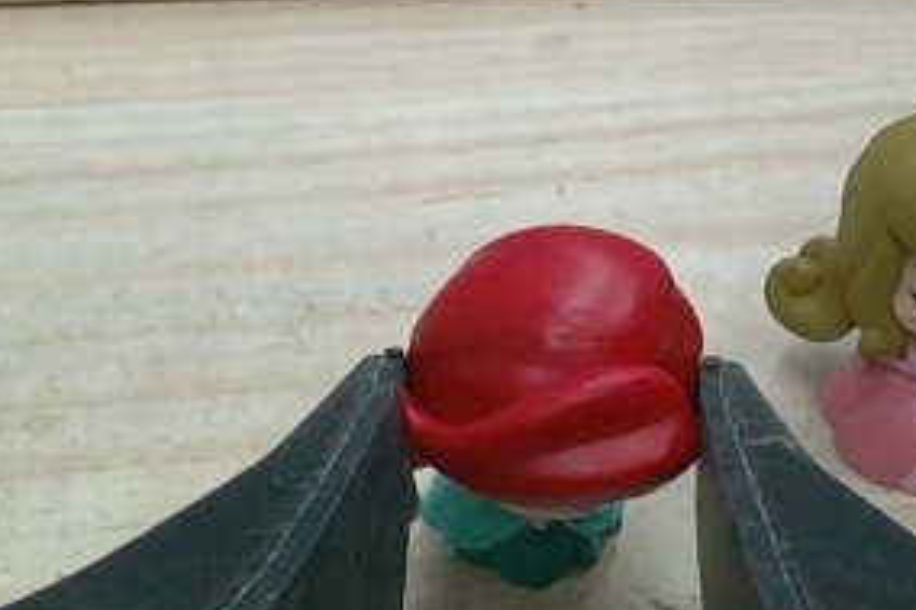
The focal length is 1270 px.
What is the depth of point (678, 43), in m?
0.293
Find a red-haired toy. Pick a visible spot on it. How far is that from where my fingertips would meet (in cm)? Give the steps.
Where the fingertips would meet: at (557, 391), depth: about 14.9 cm
Red-haired toy: at (549, 376), depth: about 13.1 cm
Forward = object depth - fingertip depth = 13.1 - 14.9 = -1.8 cm
Right of the fingertips: about 0.0 cm
Down from the fingertips: about -0.4 cm
Straight-line distance = sqrt(forward^2 + right^2 + down^2) = sqrt((-1.8)^2 + 0.0^2 + (-0.4)^2) = 1.8 cm
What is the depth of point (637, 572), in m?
0.172
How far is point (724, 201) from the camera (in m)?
0.244
